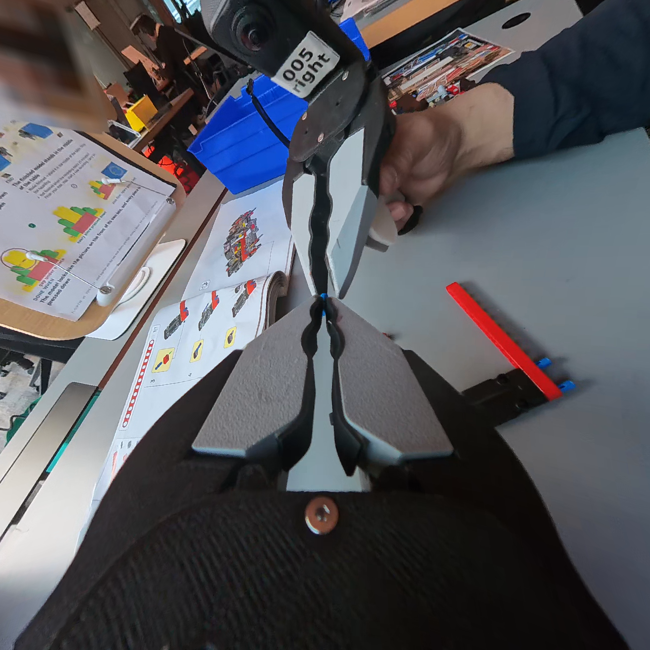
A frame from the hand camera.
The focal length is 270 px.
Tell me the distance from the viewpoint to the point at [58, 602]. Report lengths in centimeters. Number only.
4
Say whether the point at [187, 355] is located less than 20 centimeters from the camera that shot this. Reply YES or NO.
NO.
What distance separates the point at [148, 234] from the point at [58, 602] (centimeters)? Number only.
47
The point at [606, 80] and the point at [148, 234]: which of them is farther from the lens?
point at [148, 234]
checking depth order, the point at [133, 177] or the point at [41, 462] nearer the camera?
point at [41, 462]
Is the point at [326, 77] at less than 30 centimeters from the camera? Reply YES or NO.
YES.
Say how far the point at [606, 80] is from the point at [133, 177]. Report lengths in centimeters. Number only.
58
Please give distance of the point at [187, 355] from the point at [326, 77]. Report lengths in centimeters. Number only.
28
